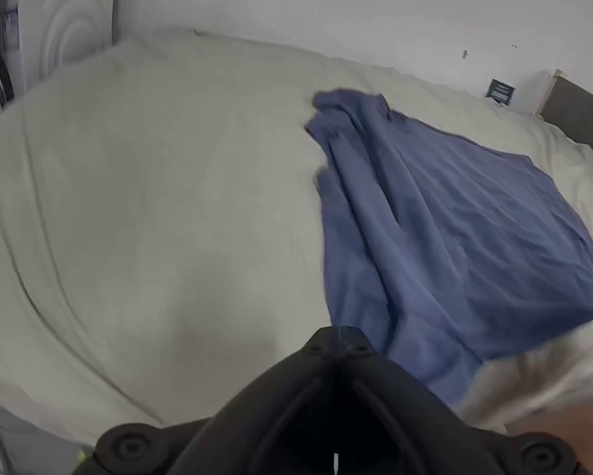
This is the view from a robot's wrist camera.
1. the depth at the spot at 410,190? Use centimetres.
40.8
2. Please report the distance between the lens and the spot at 381,76. Use centimetres.
91.2
3. Which is further off, the spot at 377,253 or the spot at 294,64?
spot at 294,64
4. Which of the spot at 375,246 and the spot at 440,44 is at the greater distance from the camera?
spot at 440,44
5. What's the spatial distance between the spot at 375,246 and the spot at 440,44? Use centimetres.
126.3
6. Range to the spot at 234,10? Use centimetres.
96.3
